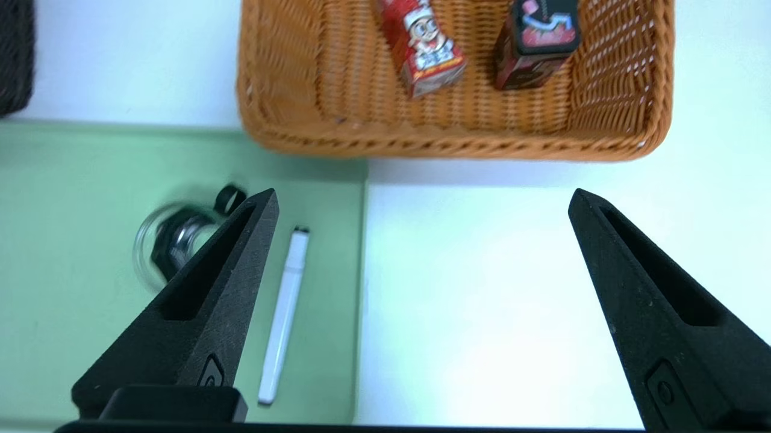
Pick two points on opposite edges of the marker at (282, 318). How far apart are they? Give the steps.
Real span ~ 14.9 cm
Opposite edges: (264, 404), (302, 228)
Span in pixels = sqrt((302 - 264)**2 + (404 - 228)**2) = 180 px
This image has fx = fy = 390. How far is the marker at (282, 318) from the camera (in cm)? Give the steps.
Depth = focal length * real span / span in pixels = 390 * 14.9 / 180 = 32.3 cm
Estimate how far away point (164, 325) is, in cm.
7.1
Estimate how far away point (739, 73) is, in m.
0.355
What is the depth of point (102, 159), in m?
0.353
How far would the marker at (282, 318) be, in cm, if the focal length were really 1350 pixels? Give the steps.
Depth = focal length * real span / span in pixels = 1350 * 14.9 / 180 = 111.8 cm
